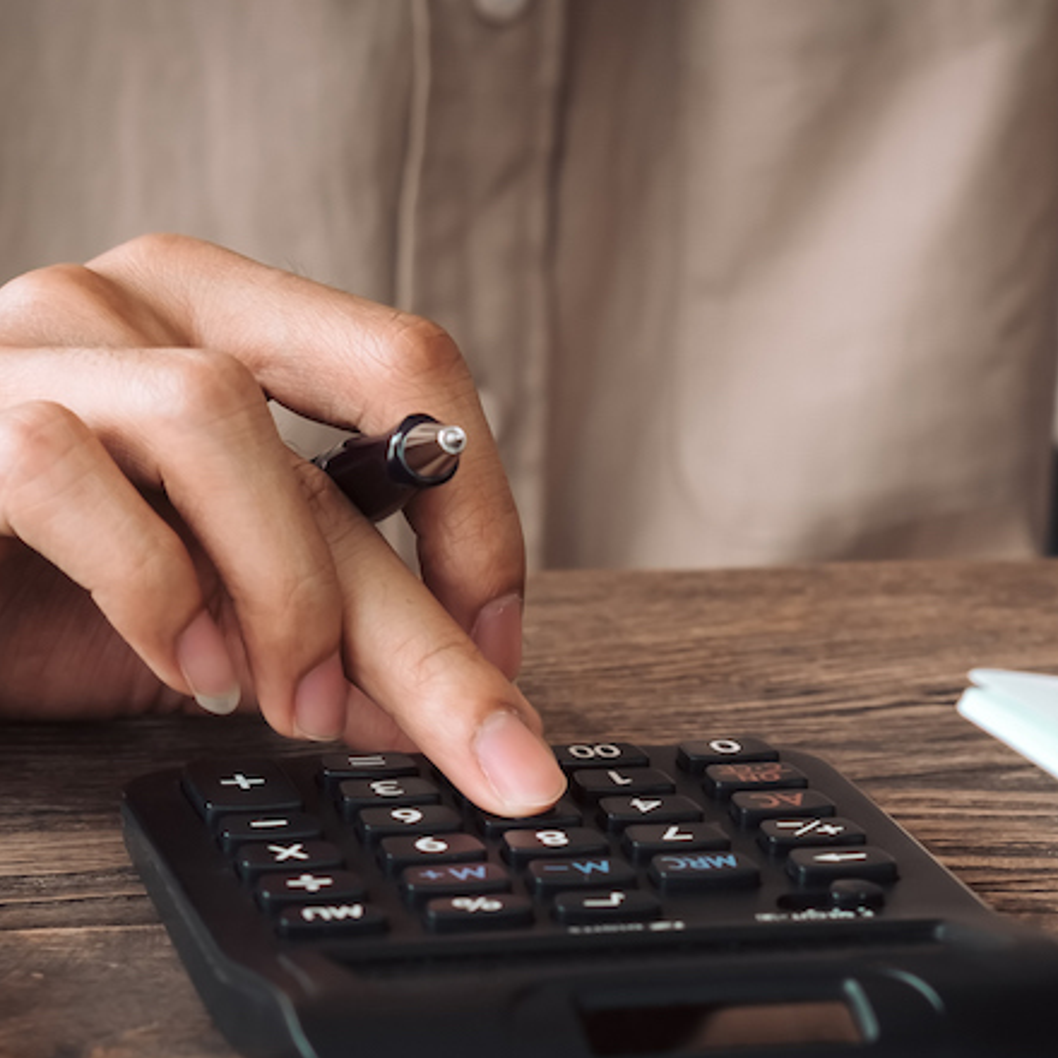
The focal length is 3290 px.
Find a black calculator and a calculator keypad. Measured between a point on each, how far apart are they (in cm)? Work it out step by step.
Black calculator: at (599, 943), depth: about 42.8 cm
Calculator keypad: at (539, 859), depth: about 45.1 cm
Difference in the image plane: about 1.5 cm
Depth difference = 45.1 - 42.8 = 2.3 cm
Total distance = sqrt(difference in the image plane^2 + depth difference^2) = sqrt(1.5^2 + 2.3^2) = 2.7 cm
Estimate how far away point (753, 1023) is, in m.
0.430
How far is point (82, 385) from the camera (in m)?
0.495
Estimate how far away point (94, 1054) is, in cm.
44.0
